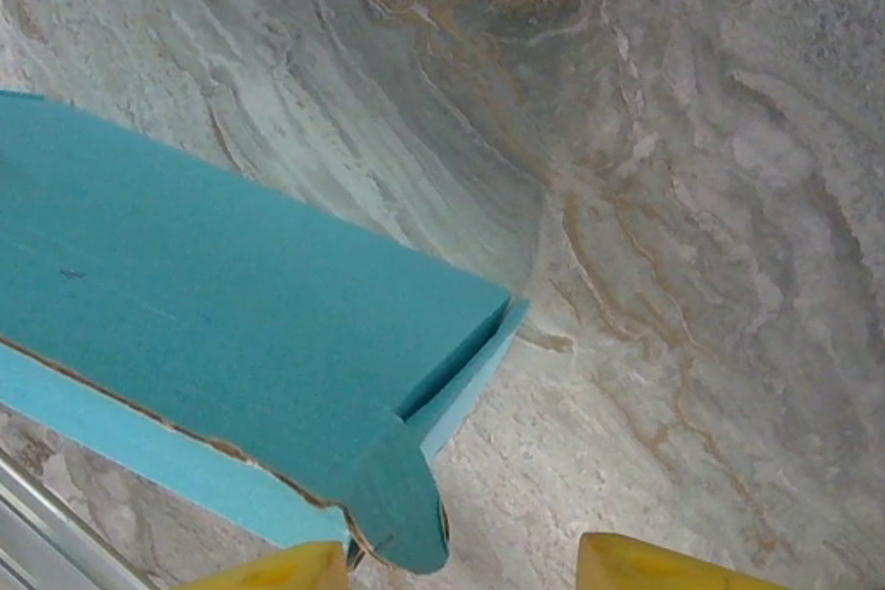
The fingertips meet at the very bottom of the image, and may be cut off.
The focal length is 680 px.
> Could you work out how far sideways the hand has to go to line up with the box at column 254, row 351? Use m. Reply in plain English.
Taken left-right from the claw, the box at column 254, row 351 is located 0.039 m left.
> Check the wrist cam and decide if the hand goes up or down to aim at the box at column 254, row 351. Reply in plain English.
From the wrist cam's viewpoint, getting the tool on the box at column 254, row 351 means going up.
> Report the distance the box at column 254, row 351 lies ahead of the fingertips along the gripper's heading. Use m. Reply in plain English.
For the fingertips to be even with the box at column 254, row 351, the arm must advance 0.042 m.
